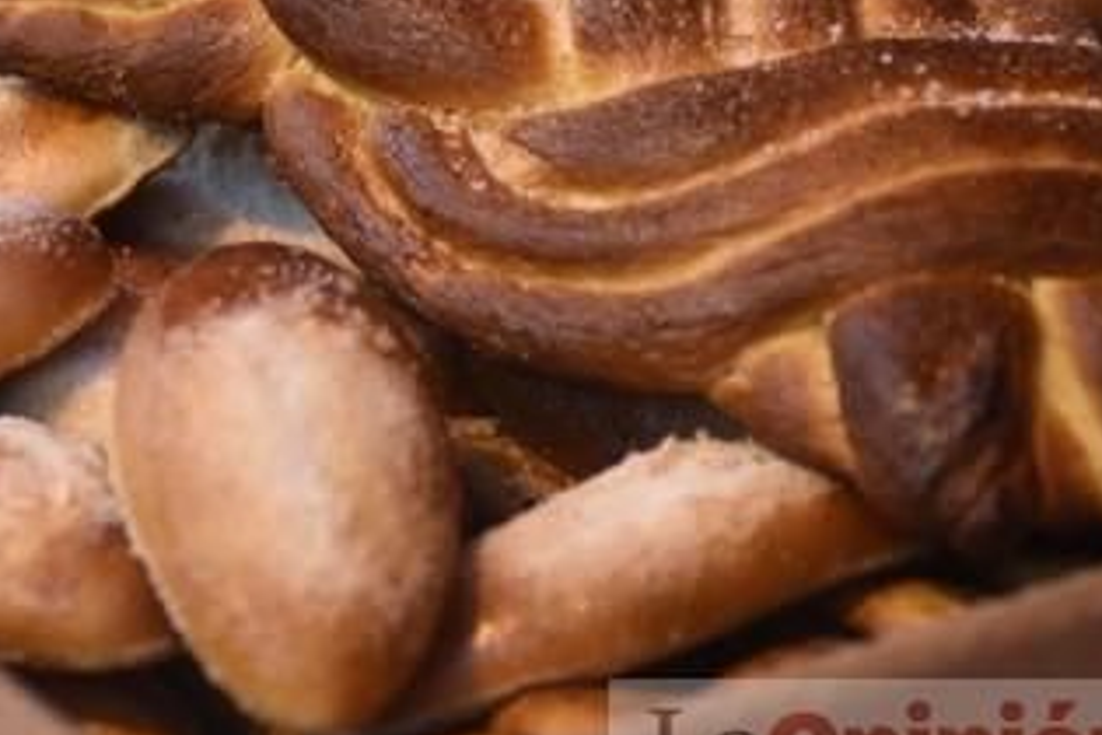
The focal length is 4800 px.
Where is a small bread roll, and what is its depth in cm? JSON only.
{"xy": [641, 572], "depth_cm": 93.0}
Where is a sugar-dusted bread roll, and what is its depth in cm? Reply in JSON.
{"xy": [683, 127], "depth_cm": 95.6}
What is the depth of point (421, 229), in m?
0.98
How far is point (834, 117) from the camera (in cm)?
95.2
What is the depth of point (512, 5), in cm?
99.2
